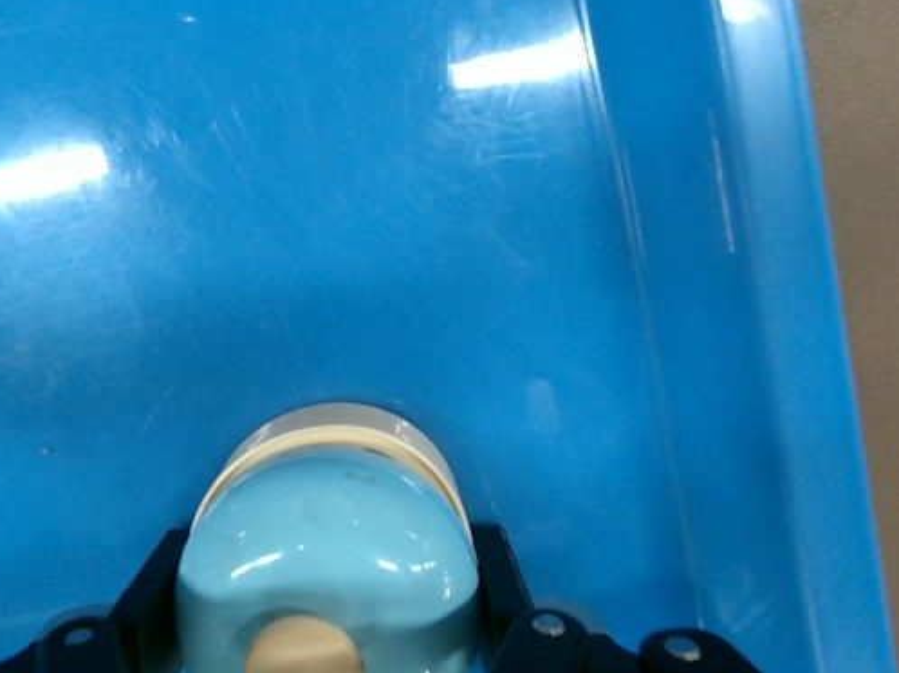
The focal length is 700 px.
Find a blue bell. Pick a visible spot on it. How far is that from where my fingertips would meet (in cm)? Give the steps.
Where the fingertips would meet: pixel (333, 556), depth ≈ 16.4 cm
Blue bell: pixel (331, 599), depth ≈ 11.4 cm
Forward = object depth − fingertip depth = 11.4 − 16.4 = -5.0 cm
Right of the fingertips ≈ 0.3 cm
Down from the fingertips ≈ -1.1 cm
Total distance = √(forward² + right² + down²) = √((-5.0)² + 0.3² + (-1.1)²) = 5.1 cm
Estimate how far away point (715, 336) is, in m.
0.128
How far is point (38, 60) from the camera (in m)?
0.141
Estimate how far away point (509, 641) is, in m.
0.109
